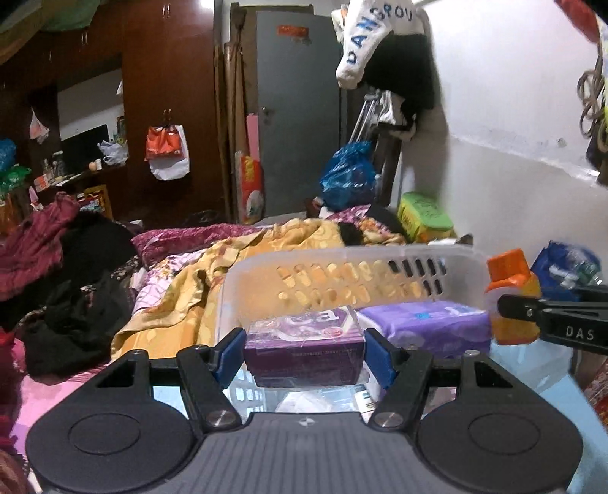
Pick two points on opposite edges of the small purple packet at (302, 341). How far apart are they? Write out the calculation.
Physical size ~ 4.2 cm
Opposite edges: (298, 315), (310, 386)
Size in pixels = sqrt((310 - 298)**2 + (386 - 315)**2) = 72 px
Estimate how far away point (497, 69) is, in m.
0.624
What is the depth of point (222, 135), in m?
2.050
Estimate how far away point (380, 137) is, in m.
1.533
